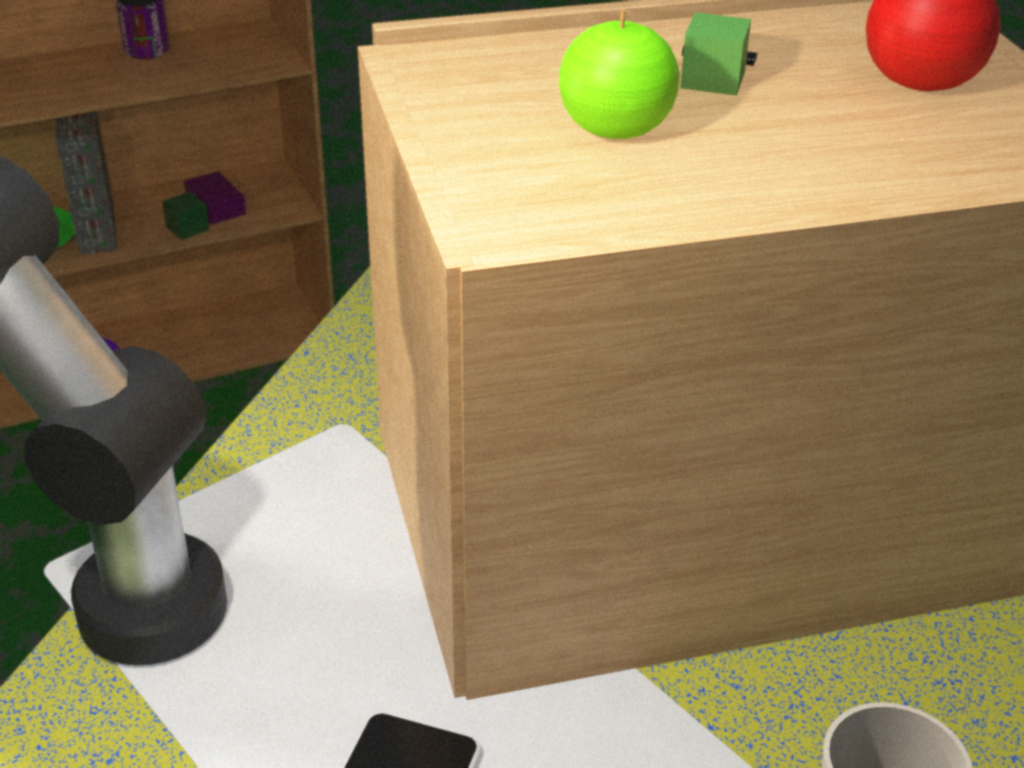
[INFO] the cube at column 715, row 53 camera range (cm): 85.5
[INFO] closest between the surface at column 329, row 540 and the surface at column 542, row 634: surface at column 542, row 634
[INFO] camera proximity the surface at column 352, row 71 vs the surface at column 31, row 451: surface at column 31, row 451
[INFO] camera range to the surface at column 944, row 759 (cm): 75.4
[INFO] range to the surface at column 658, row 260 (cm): 72.9
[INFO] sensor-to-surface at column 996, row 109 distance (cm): 85.6
